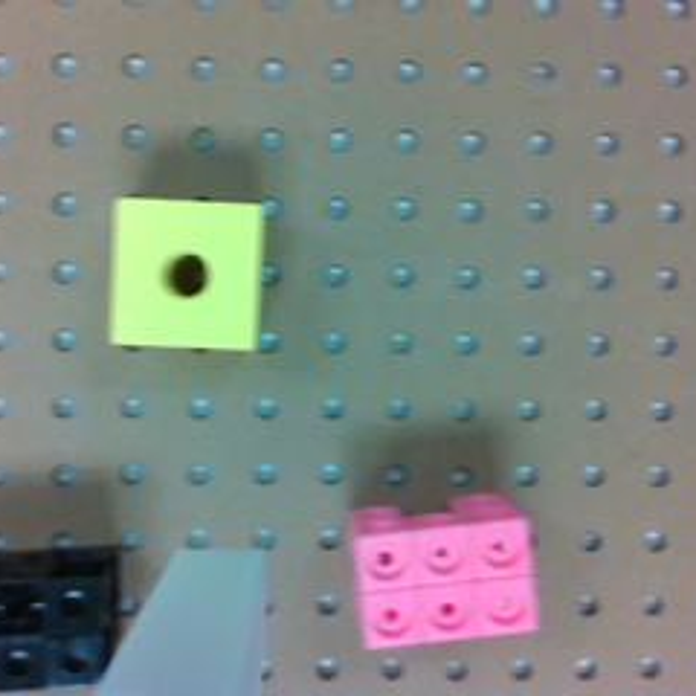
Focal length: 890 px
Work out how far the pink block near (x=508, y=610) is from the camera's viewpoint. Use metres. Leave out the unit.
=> 0.308
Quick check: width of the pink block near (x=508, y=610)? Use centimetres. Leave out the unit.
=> 1.9
